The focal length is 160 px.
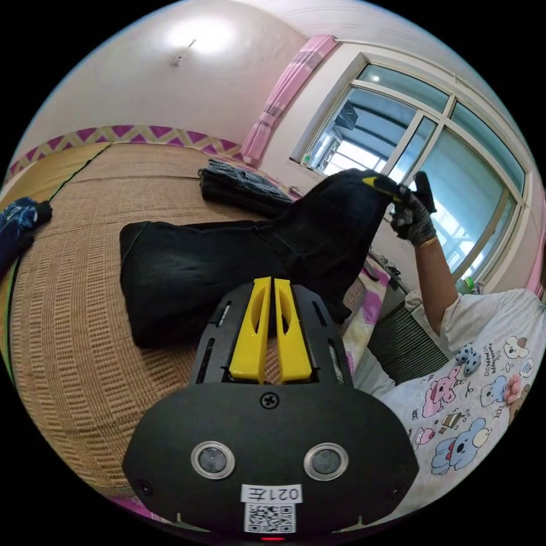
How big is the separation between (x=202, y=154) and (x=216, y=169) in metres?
1.276

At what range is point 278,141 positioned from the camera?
1.523 metres

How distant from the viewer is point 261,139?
154.1 centimetres

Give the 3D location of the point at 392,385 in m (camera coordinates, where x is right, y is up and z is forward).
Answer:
(0.435, -0.402, 0.424)

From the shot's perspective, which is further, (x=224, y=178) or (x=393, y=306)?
(x=393, y=306)

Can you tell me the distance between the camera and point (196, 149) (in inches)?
57.85

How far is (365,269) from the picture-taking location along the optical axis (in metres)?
0.803

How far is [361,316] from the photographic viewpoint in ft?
1.520

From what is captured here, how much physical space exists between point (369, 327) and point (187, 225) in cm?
61.4

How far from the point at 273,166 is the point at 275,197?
143.2 cm

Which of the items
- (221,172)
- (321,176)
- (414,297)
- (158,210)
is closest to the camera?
(158,210)

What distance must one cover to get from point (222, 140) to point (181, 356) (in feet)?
8.071

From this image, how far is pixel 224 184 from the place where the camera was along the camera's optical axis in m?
0.522

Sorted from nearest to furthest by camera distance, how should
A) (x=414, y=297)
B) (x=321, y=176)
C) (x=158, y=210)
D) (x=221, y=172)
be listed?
1. (x=158, y=210)
2. (x=221, y=172)
3. (x=414, y=297)
4. (x=321, y=176)

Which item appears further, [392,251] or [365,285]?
[392,251]

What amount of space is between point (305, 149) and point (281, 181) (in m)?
0.477

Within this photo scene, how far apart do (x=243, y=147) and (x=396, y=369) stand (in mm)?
2962

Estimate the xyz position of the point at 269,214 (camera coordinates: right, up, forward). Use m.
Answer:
(-0.026, 0.268, 0.655)

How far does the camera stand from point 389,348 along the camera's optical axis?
111.6 cm

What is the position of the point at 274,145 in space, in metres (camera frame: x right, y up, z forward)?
(-0.004, 1.601, 1.564)

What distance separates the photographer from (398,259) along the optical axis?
1149 mm

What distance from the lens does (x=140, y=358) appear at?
0.524 feet

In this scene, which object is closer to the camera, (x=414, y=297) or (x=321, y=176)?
(x=414, y=297)
